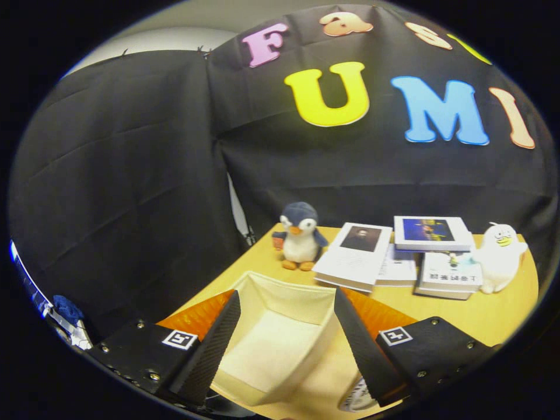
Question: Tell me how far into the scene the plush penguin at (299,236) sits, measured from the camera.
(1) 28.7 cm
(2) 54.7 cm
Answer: 2

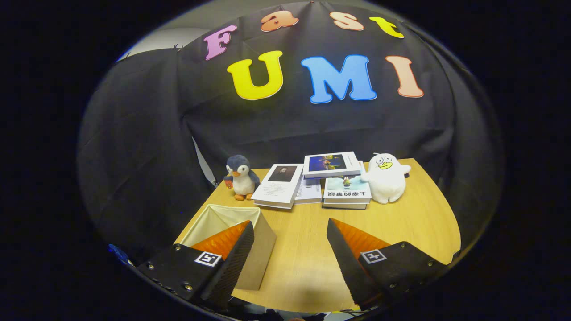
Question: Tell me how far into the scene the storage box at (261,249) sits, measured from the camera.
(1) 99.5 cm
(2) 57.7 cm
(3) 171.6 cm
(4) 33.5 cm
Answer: 4

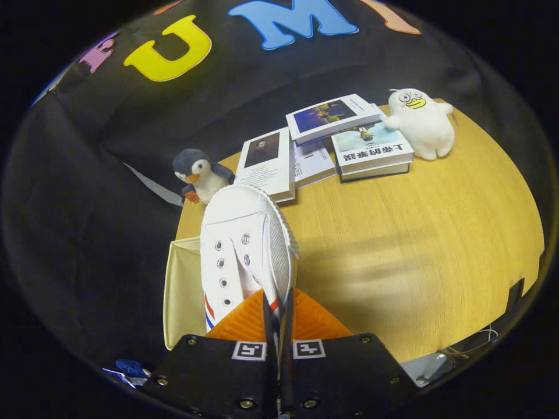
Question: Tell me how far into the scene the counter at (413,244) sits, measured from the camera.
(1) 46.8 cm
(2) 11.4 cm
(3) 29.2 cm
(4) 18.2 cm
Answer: 3

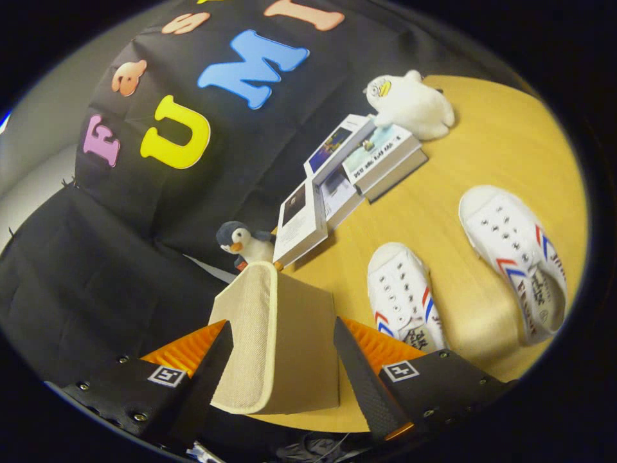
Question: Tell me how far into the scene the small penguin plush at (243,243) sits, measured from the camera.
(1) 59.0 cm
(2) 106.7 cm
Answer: 1

